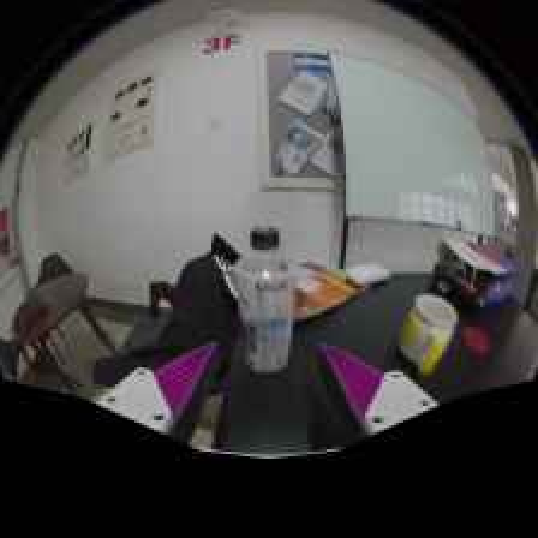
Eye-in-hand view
Query: What would you say the width of the bottle is?
Result: about 5.7 cm
